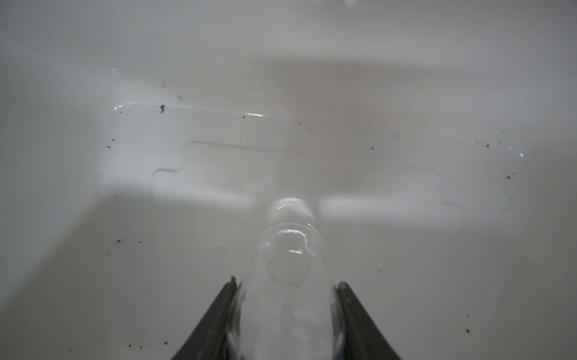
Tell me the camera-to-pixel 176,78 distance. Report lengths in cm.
12.8
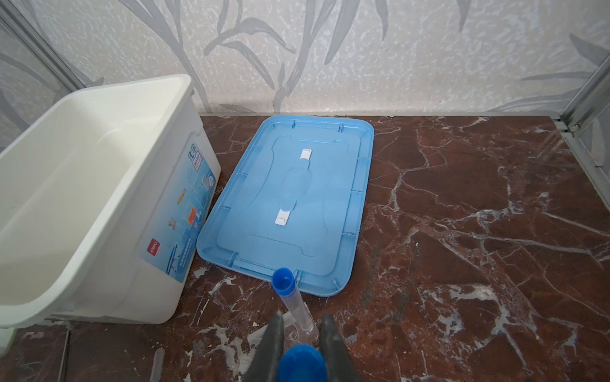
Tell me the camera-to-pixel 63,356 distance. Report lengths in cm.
29.1
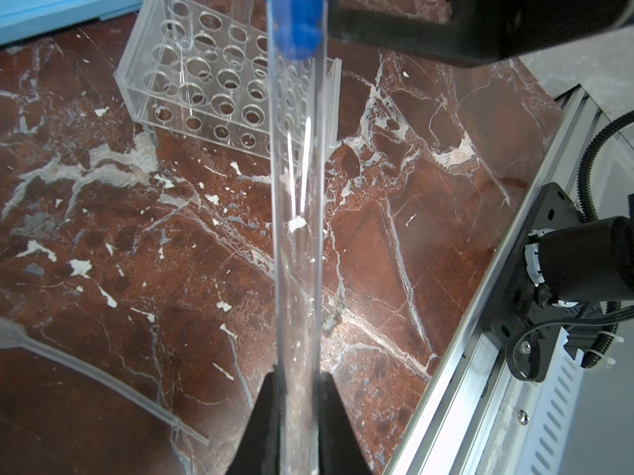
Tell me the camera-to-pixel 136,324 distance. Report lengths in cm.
14.6
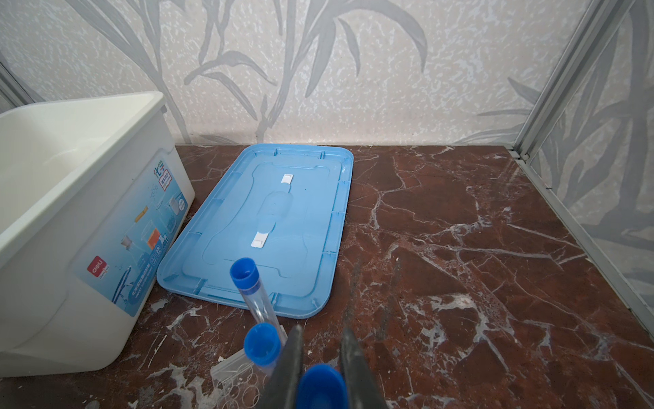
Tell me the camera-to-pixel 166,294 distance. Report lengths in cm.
31.3
